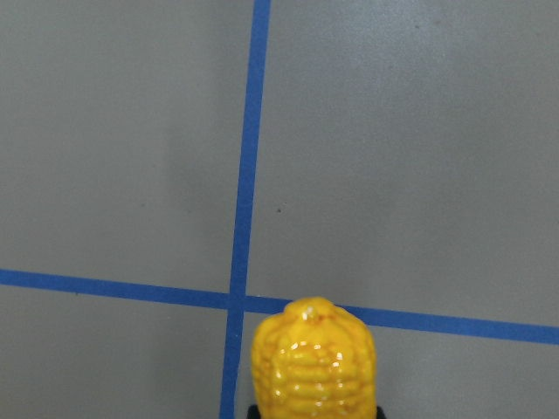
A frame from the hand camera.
- the spot at pixel 351,124 depth (inches): 9.2
- distance from camera to the spot at pixel 212,180 (inches): 9.5
- depth at the spot at pixel 17,65 (inches): 10.0
- the spot at pixel 69,194 depth (inches): 9.9
- the spot at pixel 380,53 depth (from camera) (inches): 9.1
- camera-to-spot at pixel 136,156 distance (inches): 9.7
- the spot at pixel 364,100–the spot at pixel 212,180 distance (inches): 4.0
- the spot at pixel 364,100 observed depth (inches): 9.1
